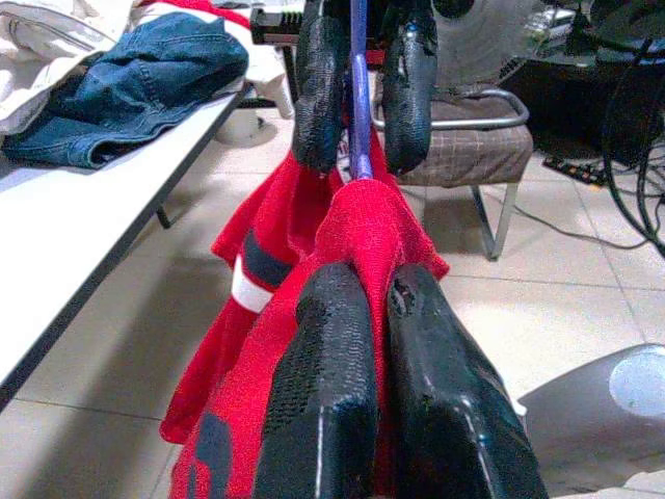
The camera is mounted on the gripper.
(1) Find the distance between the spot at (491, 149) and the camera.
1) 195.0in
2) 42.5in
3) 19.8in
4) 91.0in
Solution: 2
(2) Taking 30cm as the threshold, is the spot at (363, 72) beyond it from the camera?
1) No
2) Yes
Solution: 1
